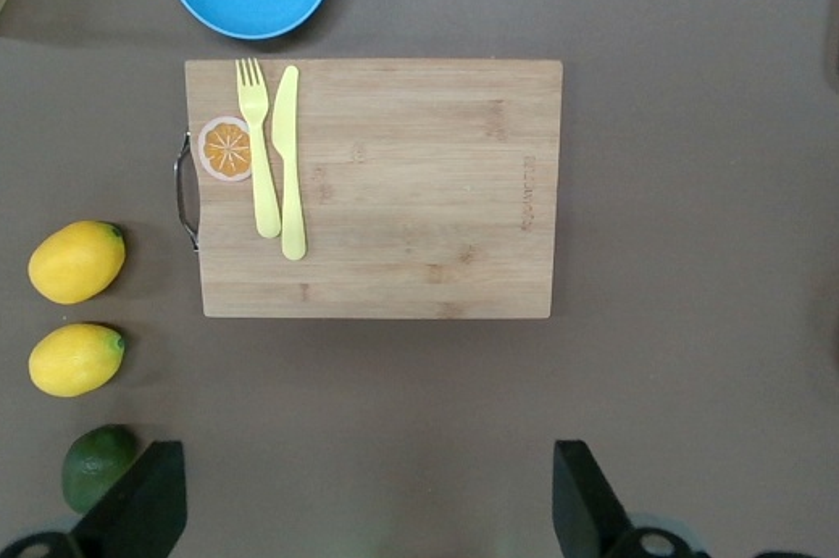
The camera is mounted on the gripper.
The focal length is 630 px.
<question>Tell me the along-axis distance from the gripper's tips to the wooden cutting board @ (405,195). (in millimeters)</question>
<answer>405 mm</answer>
<question>Check the distance from my fingertips to the yellow fork. (in millimeters)</question>
<answer>420 mm</answer>
<question>To point my fingers straight at the wooden cutting board, up or down in my image?</question>
<answer>up</answer>
<question>How big is the sideways gap from the hand to the wooden cutting board, and which way in millimeters?</question>
<answer>6 mm right</answer>
